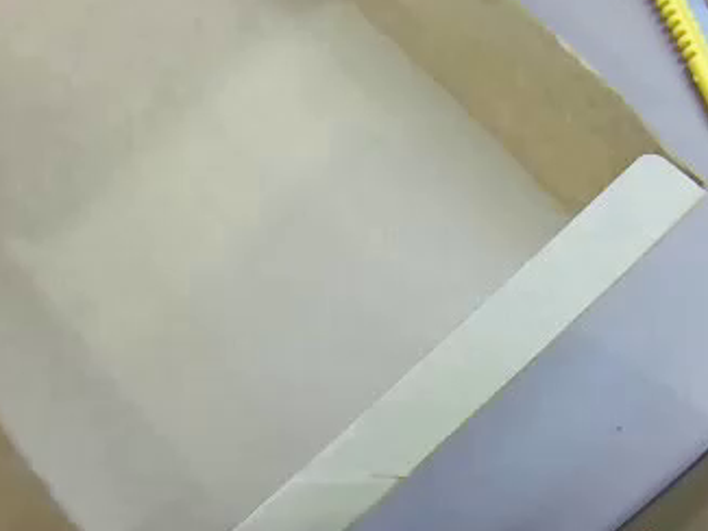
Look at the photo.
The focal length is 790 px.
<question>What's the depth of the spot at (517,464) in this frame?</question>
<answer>Its depth is about 22.8 centimetres.</answer>
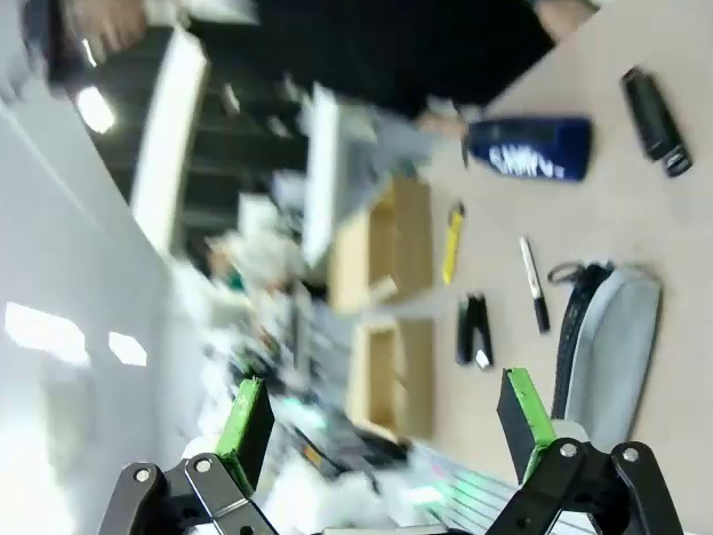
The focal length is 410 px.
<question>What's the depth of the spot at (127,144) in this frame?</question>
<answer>Its depth is about 453.8 centimetres.</answer>
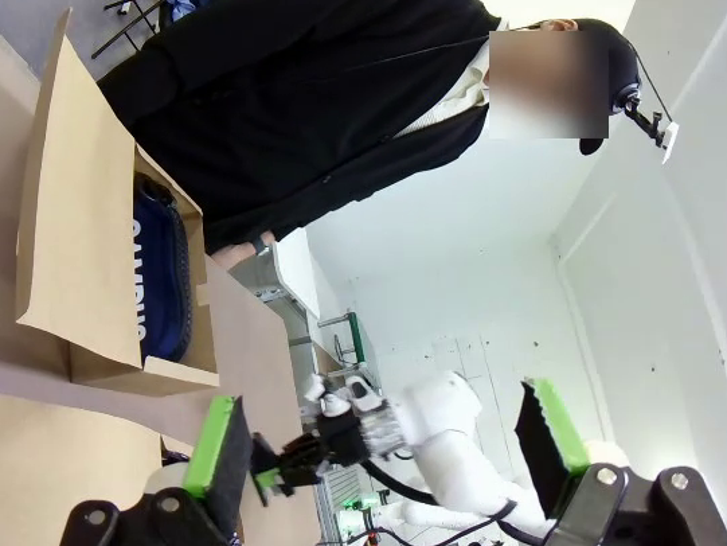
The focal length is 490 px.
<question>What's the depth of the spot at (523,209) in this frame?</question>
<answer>Its depth is about 341.0 centimetres.</answer>
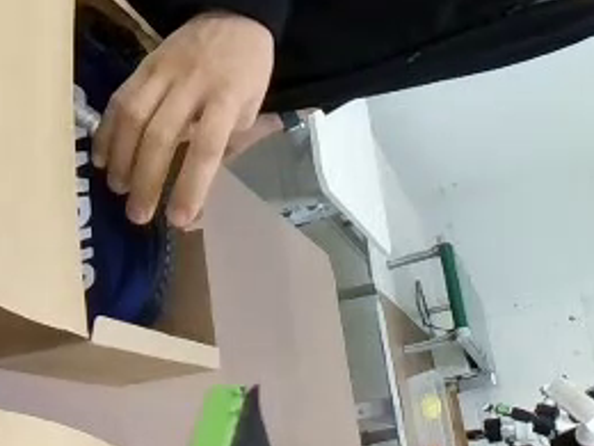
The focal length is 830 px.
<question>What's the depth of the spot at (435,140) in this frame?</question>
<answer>Its depth is about 361.0 centimetres.</answer>
